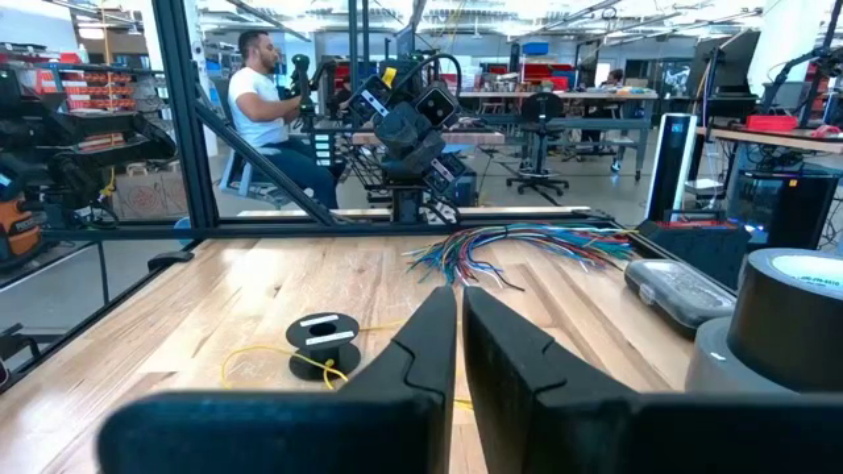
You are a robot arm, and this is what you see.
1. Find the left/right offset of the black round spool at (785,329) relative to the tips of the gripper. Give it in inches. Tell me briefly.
Around 9.2in right.
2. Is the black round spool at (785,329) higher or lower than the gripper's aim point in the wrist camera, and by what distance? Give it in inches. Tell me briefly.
Should be 4.1in down.
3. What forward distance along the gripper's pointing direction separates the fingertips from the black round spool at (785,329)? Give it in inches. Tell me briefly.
5.8in forward.
